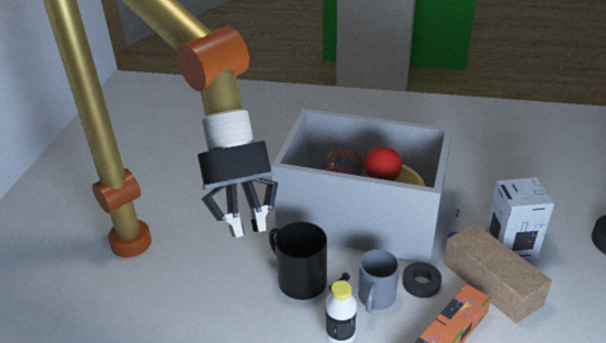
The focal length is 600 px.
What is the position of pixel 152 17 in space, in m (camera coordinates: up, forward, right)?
(0.191, 0.737, -0.187)

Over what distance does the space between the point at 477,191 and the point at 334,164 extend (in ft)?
1.105

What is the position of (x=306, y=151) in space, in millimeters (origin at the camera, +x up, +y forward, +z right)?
(43, 1289, 7)

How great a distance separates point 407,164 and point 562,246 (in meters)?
0.325

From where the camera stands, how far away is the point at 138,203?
1.281m

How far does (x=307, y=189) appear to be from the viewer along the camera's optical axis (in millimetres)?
1106

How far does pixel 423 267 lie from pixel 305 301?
22.1cm

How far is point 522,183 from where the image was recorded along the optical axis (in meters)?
1.094

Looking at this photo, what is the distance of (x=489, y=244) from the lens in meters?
1.076

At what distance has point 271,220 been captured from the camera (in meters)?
1.232

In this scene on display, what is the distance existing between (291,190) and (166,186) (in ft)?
1.148

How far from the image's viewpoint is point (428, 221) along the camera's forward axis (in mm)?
1070

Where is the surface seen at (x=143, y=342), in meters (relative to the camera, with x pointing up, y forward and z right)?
(-0.288, 1.003, -0.270)

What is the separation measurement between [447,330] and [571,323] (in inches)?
8.75

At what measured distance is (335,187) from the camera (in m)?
1.083

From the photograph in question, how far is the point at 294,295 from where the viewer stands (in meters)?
1.064

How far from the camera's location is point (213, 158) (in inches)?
28.06
